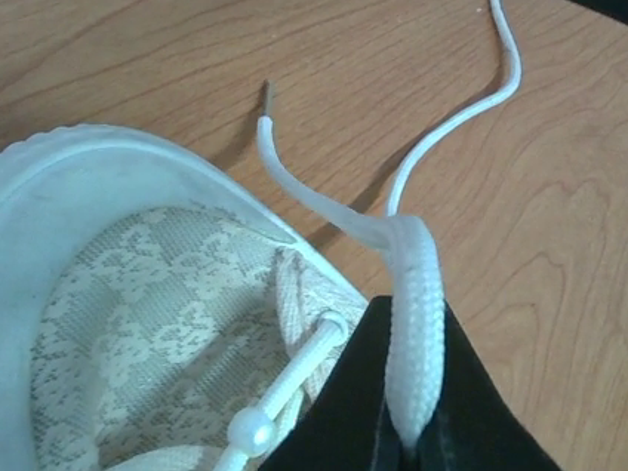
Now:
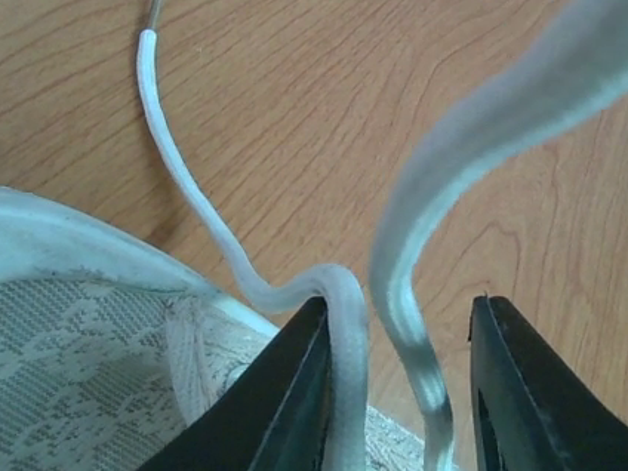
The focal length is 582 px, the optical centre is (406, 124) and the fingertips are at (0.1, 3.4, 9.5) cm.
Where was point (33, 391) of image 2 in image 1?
[173, 298]
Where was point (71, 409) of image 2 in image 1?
[196, 321]
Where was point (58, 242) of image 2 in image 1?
[206, 185]
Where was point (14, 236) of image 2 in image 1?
[178, 174]
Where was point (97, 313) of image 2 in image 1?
[227, 245]
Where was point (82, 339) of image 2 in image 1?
[214, 264]
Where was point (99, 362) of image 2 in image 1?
[222, 286]
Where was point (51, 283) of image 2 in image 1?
[199, 215]
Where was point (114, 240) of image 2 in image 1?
[243, 195]
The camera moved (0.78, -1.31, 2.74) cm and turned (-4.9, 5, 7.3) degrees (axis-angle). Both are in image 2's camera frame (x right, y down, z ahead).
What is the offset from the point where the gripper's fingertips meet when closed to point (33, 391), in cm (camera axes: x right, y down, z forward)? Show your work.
Same point in image 1: (173, 298)
Lens distortion: small
Without the rotation = (173, 298) rotated by (4.9, -5, -7.3) degrees = (140, 282)
Parallax in y = 282 − 391 = -109 px
Pixels from centre = 282 − 124 = 158 px
Depth = (focal length × move down − pixels from centre × move ahead) ÷ parallax = (582 × (-1.31) − 158 × 2.74) ÷ (-109) = (-762.42 − 432.92) ÷ (-109) = -1195.34 ÷ (-109) = 11.0 cm
Right of the camera ≈ -7.2 cm
Down from the camera ≈ 5.1 cm
From the fingertips = (right, down, depth) − fingertips = (-7.2, 5.1, 11.0) − (0.1, 3.4, 9.5) = (-7.3, 1.7, 1.5) cm
Is that point where the fingertips would close? no
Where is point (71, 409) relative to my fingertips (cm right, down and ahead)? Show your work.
Same point in image 1: (196, 321)
Lens distortion: small
Without the rotation = (196, 321) rotated by (4.9, -5, -7.3) degrees = (168, 301)
Parallax in y = 301 − 409 = -108 px
Pixels from centre = 301 − 124 = 177 px
Depth = (focal length × move down − pixels from centre × move ahead) ÷ parallax = (582 × (-1.31) − 177 × 2.74) ÷ (-108) = (-762.42 − 484.98) ÷ (-108) = -1247.4 ÷ (-108) = 11.6 cm
Right of the camera ≈ -6.8 cm
Down from the camera ≈ 5.8 cm
From the fingertips = (right, down, depth) − fingertips = (-6.8, 5.8, 11.6) − (0.1, 3.4, 9.5) = (-6.9, 2.4, 2.1) cm
Is that point where the fingertips would close? no
